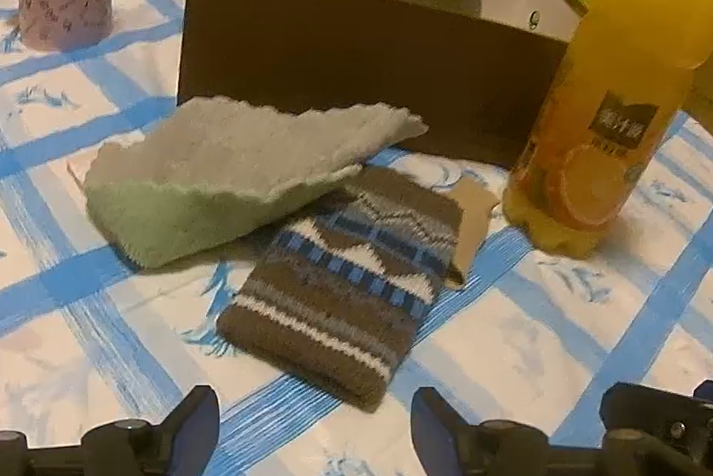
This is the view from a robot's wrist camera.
**checking depth order, the knitted sock at (334, 303) or the brown box at (308, 7) nearer the camera?**
The knitted sock

**Before the grasp: does the knitted sock at (334, 303) fit within a 50 mm grip aperture? Yes or no?**
No

